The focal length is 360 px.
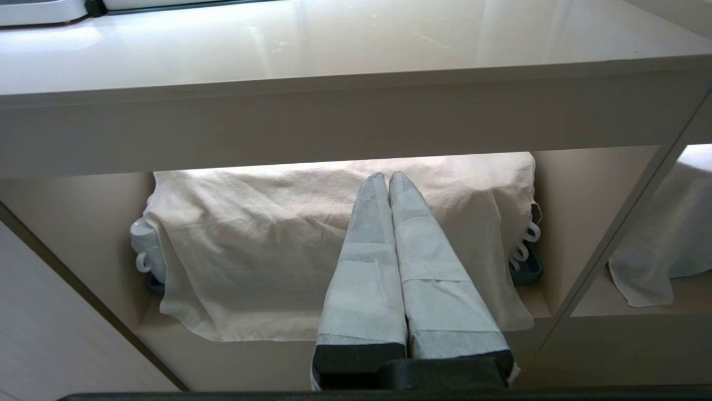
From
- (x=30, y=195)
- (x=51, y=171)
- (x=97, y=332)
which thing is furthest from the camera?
(x=97, y=332)

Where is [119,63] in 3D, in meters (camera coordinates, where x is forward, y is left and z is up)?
(0.394, 0.261, 0.156)

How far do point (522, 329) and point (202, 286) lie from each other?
0.624 m

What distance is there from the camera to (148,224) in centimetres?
66.6

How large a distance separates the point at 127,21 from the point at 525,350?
94.5 cm

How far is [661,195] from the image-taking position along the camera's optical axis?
65.8cm

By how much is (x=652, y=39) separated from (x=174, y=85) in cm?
47.7

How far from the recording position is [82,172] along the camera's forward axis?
426 mm

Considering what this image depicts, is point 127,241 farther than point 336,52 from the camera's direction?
Yes

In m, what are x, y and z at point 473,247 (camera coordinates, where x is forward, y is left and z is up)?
(0.651, -0.207, -0.074)

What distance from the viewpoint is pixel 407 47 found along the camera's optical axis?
383 millimetres

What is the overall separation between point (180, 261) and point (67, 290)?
17.2 centimetres

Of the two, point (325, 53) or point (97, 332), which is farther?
point (97, 332)

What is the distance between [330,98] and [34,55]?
371 mm

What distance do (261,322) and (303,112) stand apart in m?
0.487

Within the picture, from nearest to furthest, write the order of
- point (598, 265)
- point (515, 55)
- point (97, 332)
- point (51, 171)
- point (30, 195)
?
point (515, 55)
point (51, 171)
point (30, 195)
point (598, 265)
point (97, 332)

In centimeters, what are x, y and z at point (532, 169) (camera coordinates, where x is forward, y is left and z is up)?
(66.9, -32.2, 6.9)

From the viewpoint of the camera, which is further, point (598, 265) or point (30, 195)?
point (598, 265)

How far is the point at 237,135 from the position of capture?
390 millimetres

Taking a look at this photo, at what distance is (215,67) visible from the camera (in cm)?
37.1

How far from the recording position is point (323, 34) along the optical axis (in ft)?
1.402

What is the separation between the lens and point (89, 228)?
59.6cm

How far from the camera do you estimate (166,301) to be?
71.1cm
